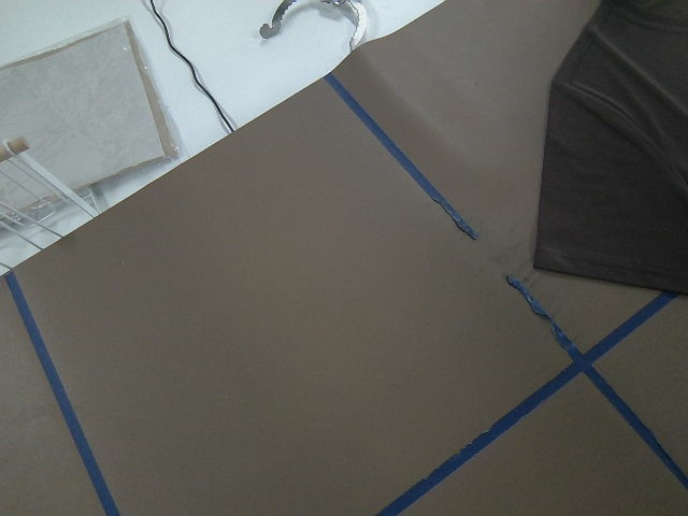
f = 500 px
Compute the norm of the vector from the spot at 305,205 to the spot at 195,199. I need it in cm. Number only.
12.0
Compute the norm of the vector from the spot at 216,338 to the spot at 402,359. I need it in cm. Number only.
17.6
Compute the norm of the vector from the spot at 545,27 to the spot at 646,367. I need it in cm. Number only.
38.5
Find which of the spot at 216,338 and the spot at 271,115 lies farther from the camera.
spot at 271,115
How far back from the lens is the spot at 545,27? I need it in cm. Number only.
56.9
